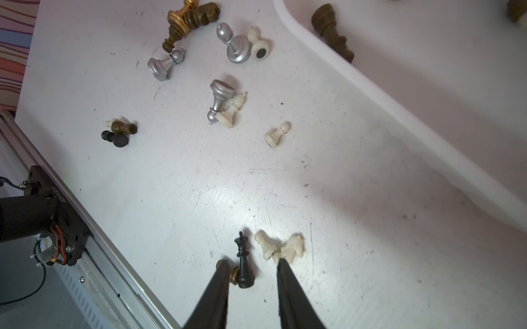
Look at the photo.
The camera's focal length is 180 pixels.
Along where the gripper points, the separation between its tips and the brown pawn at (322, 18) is 12 centimeters.
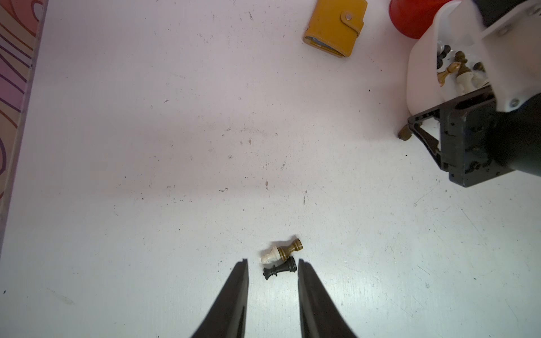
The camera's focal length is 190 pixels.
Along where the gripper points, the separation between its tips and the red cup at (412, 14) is 31 centimeters.
